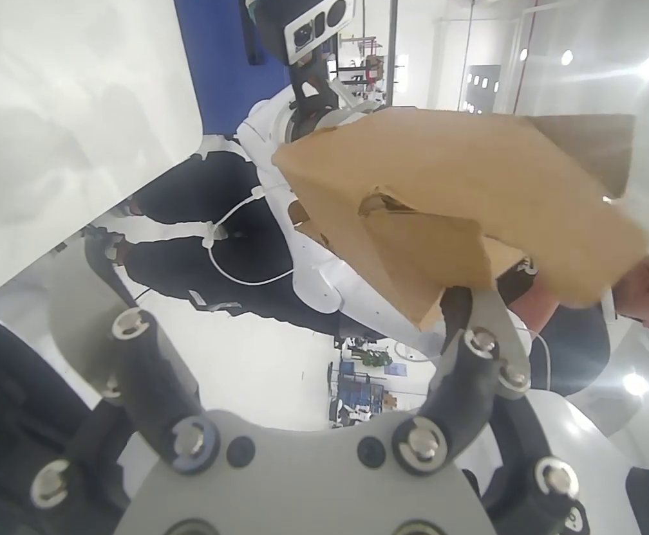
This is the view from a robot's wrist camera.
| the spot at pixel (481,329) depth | 92 mm |
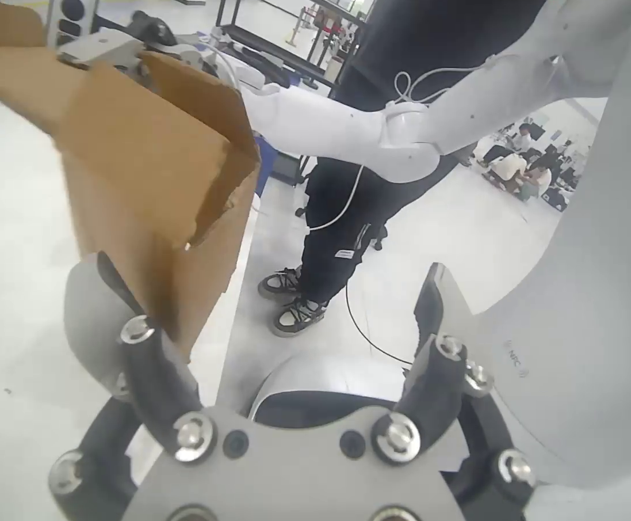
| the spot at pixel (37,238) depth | 354 mm |
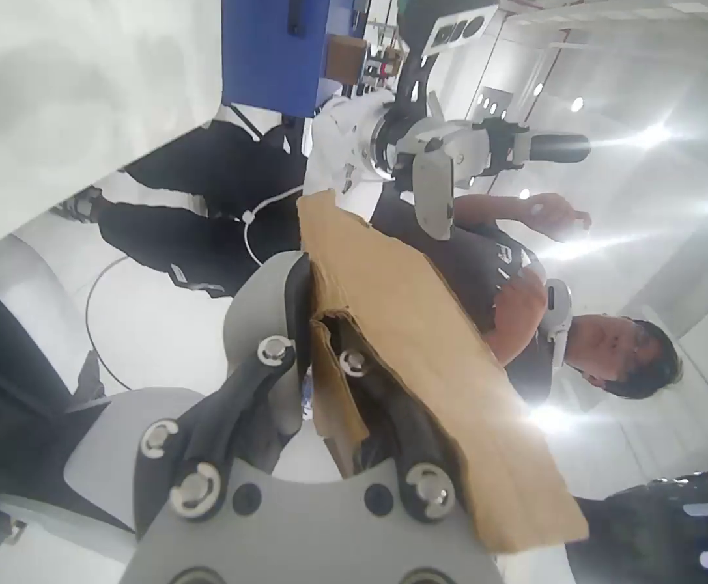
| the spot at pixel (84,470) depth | 361 mm |
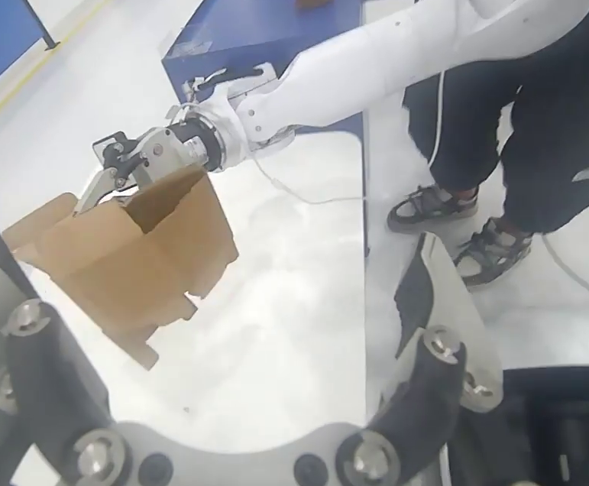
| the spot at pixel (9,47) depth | 2760 mm |
